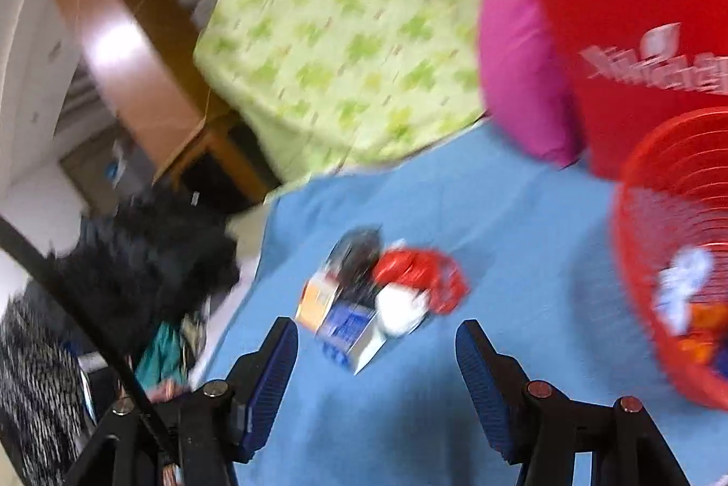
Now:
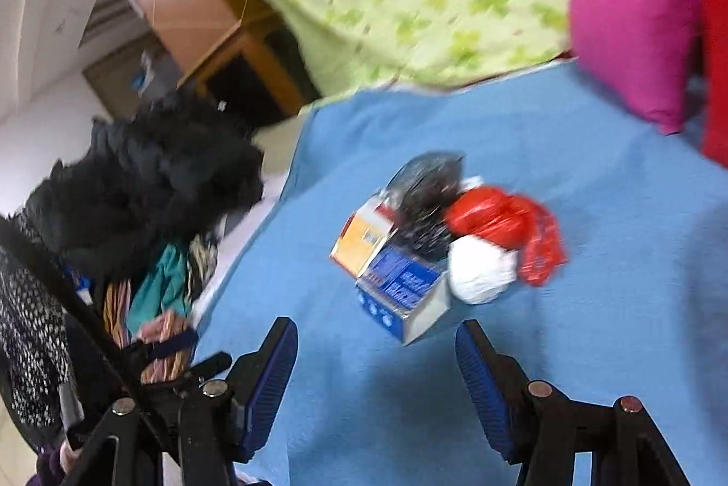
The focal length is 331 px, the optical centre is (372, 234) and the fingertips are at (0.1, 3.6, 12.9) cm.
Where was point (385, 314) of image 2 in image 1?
[337, 354]
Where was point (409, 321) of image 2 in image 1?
[356, 356]
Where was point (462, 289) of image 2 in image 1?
[389, 326]
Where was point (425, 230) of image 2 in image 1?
[362, 286]
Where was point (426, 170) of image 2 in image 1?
[353, 242]
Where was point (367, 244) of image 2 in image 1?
[320, 303]
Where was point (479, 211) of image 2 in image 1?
[394, 267]
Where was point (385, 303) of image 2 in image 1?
[337, 344]
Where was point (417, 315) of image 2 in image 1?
[362, 350]
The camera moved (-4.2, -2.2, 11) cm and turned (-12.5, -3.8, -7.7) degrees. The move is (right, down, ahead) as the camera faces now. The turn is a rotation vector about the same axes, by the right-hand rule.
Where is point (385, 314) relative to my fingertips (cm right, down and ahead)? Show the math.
In image 1: (337, 354)
Lens distortion: too large to triangulate
Depth ≈ 30.2 cm
Right of the camera = (x - centre x) · depth / focal length = (385 - 372) · 30.2 / 331 = 1.2 cm
Down from the camera = (y - centre y) · depth / focal length = (314 - 234) · 30.2 / 331 = 7.3 cm
From the fingertips = (right, down, depth) - fingertips = (1.2, 7.3, 30.2) - (0.1, 3.6, 12.9) = (1.1, 3.7, 17.3) cm
Would the fingertips close on that exact spot? no
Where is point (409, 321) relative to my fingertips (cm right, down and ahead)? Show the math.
In image 1: (356, 356)
Lens distortion: too large to triangulate
Depth ≈ 28.1 cm
Right of the camera ≈ 3.3 cm
Down from the camera ≈ 7.6 cm
From the fingertips = (right, down, depth) - fingertips = (3.3, 7.6, 28.1) - (0.1, 3.6, 12.9) = (3.2, 4.0, 15.2) cm
Would the fingertips close on that exact spot? no
